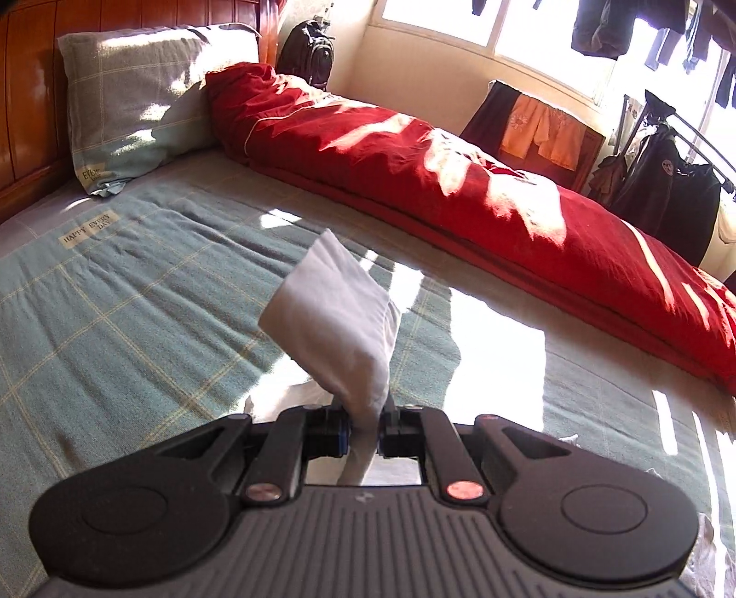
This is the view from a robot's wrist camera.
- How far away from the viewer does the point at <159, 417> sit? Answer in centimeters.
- Maybe 26.0cm.
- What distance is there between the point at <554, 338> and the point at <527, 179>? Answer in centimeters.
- 54.3cm
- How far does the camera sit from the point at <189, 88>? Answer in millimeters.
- It's roughly 616mm from the lens.
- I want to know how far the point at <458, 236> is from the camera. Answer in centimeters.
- It's roughly 61.5cm from the lens.
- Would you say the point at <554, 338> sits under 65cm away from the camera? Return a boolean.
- True
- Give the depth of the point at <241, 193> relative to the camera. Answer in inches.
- Approximately 24.3in.
